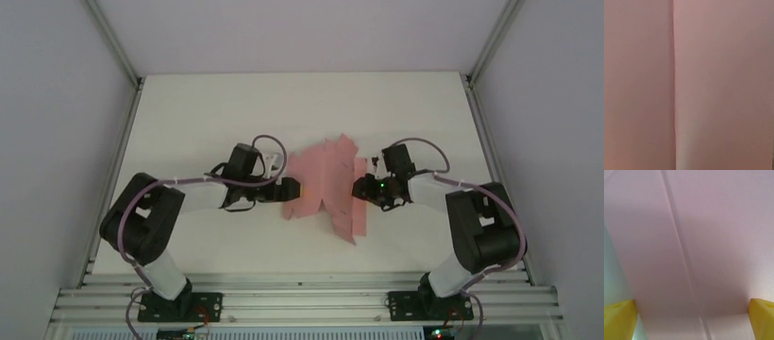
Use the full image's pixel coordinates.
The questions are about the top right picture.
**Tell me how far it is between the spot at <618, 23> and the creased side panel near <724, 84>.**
4.4 centimetres.

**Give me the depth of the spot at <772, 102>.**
8.7 centimetres.

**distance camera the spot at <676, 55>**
10.5 centimetres.

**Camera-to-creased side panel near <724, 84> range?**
9.5 centimetres.

